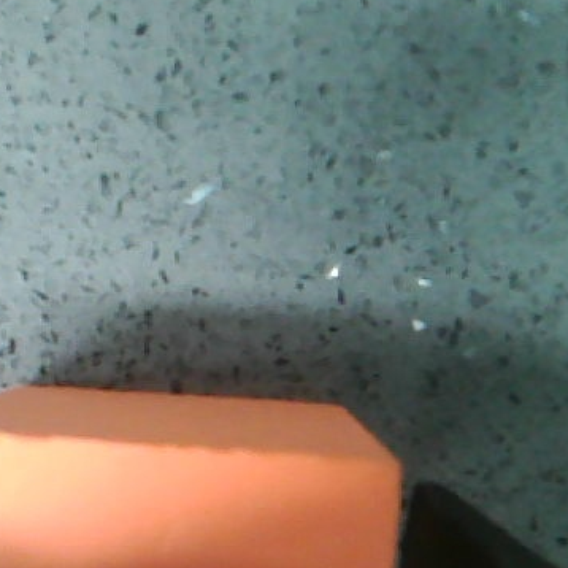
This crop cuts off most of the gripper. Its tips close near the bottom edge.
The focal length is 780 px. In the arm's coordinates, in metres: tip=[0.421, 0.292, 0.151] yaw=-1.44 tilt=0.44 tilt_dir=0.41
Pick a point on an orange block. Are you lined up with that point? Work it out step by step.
Orange block: at (124, 564)
Where the gripper would land: (194, 551)
Offset right in the image ≈ -0.003 m
Offset up in the image ≈ 0.006 m
Image right, in the arm's axes = (cos(yaw), sin(yaw)) = (cos(-1.44), sin(-1.44)) = (0.130, -0.991)
Image up, in the arm's axes = (-sin(yaw), cos(yaw)) = (0.991, 0.130)
Move = offset right × image right + offset up × image up = -0.003 × (0.130, -0.991) + 0.006 × (0.991, 0.130) = (0.006, 0.004) m
Target = tip + move = (0.421, 0.292) + (0.006, 0.004) = (0.427, 0.296) m
Distance to move = √(0.006² + 0.004²) = 0.007 m
Lined up (within 0.02 m)? 0.007 < 0.02, so yes
